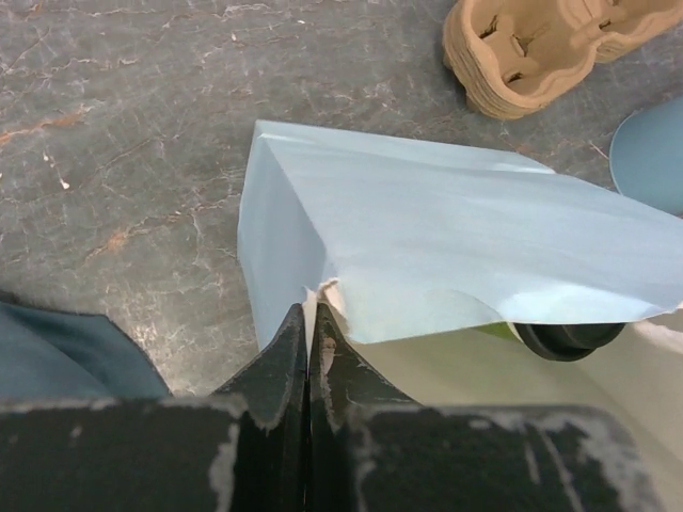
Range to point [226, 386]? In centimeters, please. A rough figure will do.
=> About 8 cm.
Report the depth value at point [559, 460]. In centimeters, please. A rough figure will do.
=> About 3 cm.
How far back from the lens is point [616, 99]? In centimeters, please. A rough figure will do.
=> About 47 cm.
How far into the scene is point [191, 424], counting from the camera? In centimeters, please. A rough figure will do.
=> About 3 cm.
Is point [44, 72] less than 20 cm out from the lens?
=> No.
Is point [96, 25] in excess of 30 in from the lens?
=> No.
